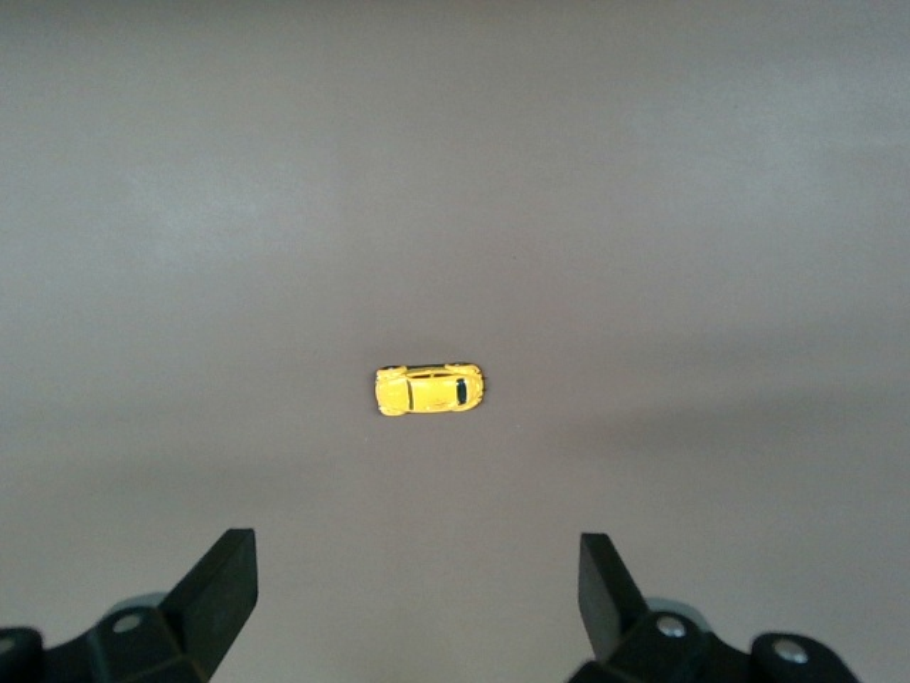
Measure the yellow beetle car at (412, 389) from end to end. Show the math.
Physical span ≈ 10.3 cm
Opposite edges: (375, 391), (482, 386)
Span in pixels = √((482 − 375)² + (391 − 386)²) = 107 px
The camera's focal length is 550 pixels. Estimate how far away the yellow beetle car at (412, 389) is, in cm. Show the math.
Depth = focal length × physical span / span in pixels = 550 × 10.3 / 107 = 52.9 cm
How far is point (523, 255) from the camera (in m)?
0.532
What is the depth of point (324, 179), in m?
0.525
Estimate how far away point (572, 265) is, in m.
0.532
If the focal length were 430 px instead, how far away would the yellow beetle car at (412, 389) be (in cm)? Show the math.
Depth = focal length × physical span / span in pixels = 430 × 10.3 / 107 = 41.4 cm
